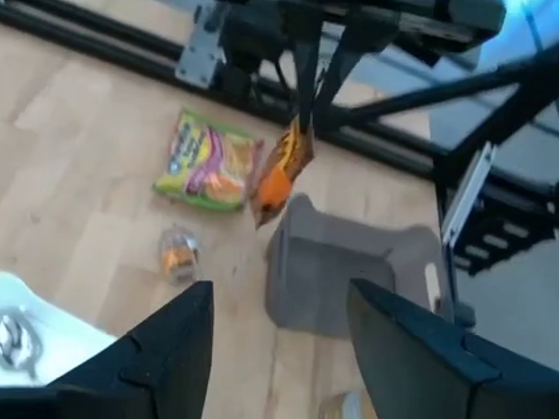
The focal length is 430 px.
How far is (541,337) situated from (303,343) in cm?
170.9

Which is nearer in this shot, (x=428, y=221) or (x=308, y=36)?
(x=308, y=36)

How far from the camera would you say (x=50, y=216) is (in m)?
0.438

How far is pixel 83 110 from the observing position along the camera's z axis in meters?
0.526

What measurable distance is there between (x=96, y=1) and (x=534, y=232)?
0.811 metres

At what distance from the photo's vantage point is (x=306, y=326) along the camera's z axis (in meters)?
0.484

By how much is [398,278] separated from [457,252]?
0.324m

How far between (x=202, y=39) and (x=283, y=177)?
43.4 centimetres

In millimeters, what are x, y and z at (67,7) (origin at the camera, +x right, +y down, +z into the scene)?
(-306, -292, 587)

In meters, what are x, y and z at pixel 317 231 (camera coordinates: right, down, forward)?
(0.045, 0.027, 0.527)

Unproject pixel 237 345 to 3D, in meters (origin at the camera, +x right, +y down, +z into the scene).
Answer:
(-0.045, 0.145, 0.447)

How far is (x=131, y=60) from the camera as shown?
23.02 inches

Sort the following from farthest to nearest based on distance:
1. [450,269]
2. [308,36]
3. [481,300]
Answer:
[481,300] → [450,269] → [308,36]

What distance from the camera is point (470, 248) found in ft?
2.694

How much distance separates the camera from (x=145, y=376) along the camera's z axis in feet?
0.191

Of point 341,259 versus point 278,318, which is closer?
point 278,318

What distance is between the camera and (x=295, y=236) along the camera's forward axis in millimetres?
522

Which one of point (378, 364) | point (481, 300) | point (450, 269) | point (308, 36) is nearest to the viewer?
point (378, 364)

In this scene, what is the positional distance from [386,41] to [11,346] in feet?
1.252

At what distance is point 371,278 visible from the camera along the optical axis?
559mm

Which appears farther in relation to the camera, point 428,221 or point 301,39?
point 428,221

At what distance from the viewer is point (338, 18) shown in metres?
0.272

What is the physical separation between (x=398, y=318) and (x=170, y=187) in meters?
0.435
